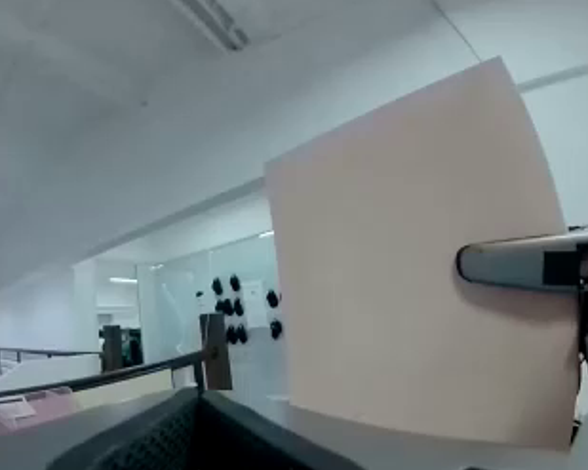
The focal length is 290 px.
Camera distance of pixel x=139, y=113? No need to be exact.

Roughly 103 inches from the viewpoint.

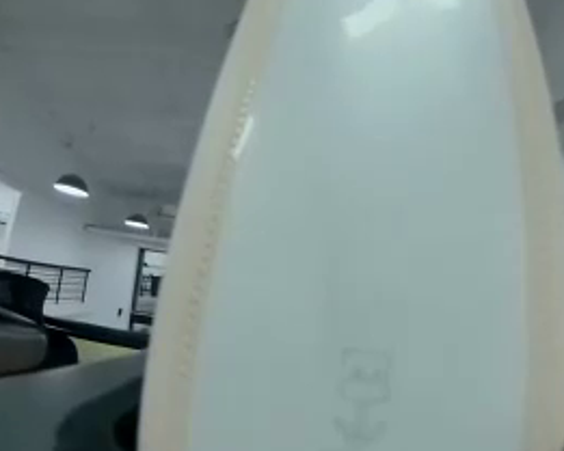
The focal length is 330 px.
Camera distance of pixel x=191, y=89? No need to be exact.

Roughly 160 inches from the viewpoint.

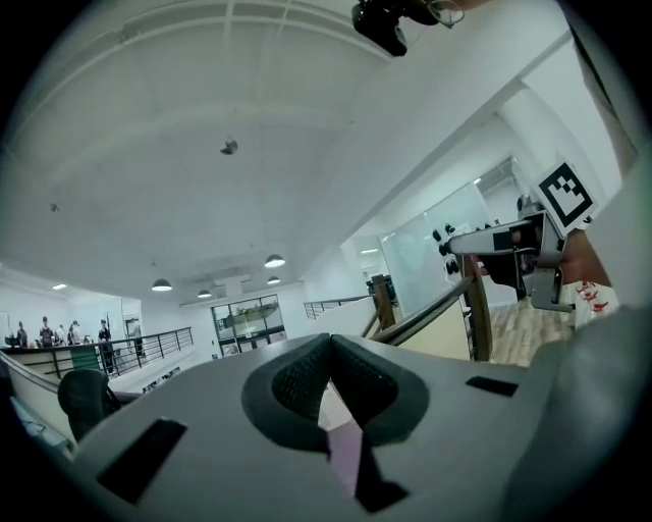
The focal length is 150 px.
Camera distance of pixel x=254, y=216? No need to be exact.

Roughly 146 inches from the viewpoint.

